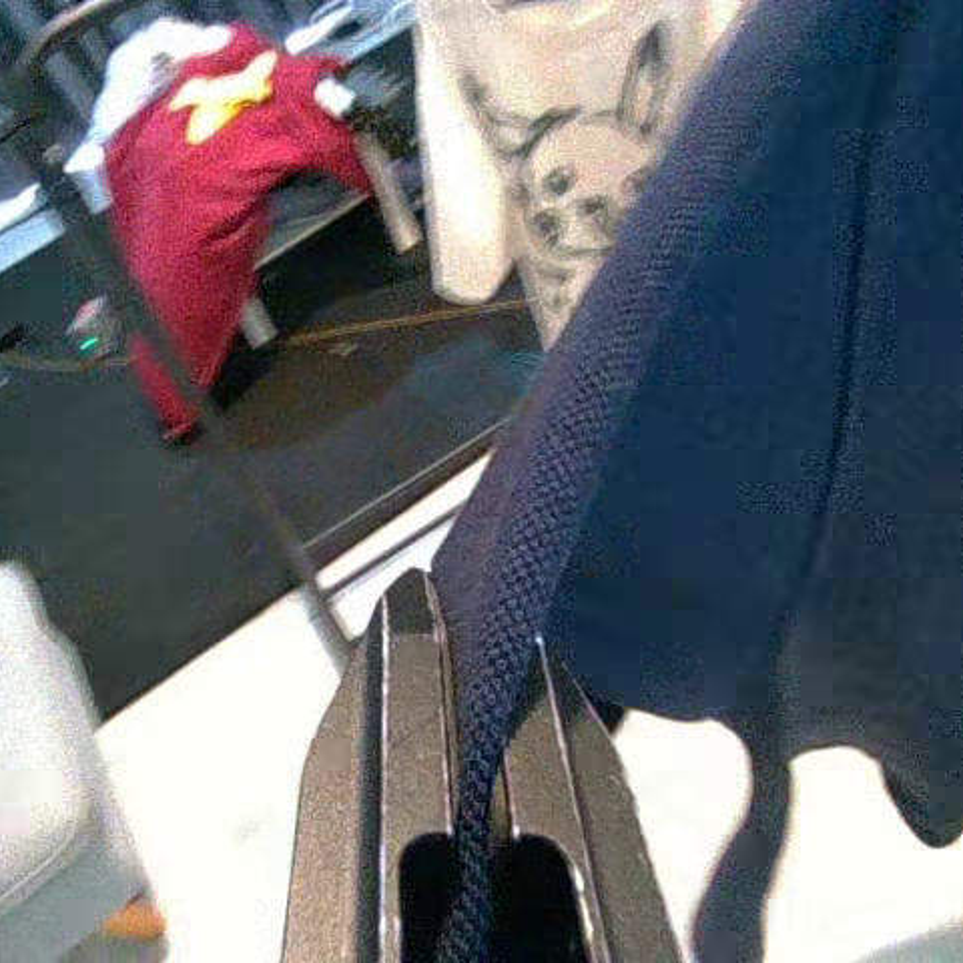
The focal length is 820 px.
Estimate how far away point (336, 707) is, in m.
0.079
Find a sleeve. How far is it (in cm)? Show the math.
Location: (470, 249)
Edge pixels: (421, 155), (487, 150)
Size in pixels = sqrt((487 - 421)^2 + (155 - 150)^2) = 66 px
Actual size: about 7.1 cm
Distance from the camera = focal length * actual size / size in pixels = 820 * 7.1 / 66 = 88.2 cm
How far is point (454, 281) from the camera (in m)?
0.912
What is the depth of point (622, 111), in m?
0.801
